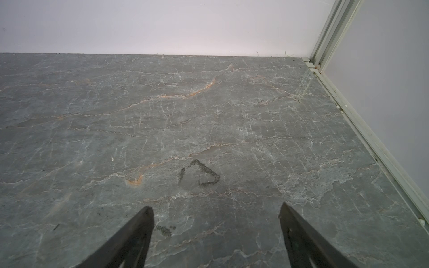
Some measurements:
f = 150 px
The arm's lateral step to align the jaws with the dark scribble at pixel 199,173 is 2 cm to the left.
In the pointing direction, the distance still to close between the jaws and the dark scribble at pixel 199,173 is 8 cm.
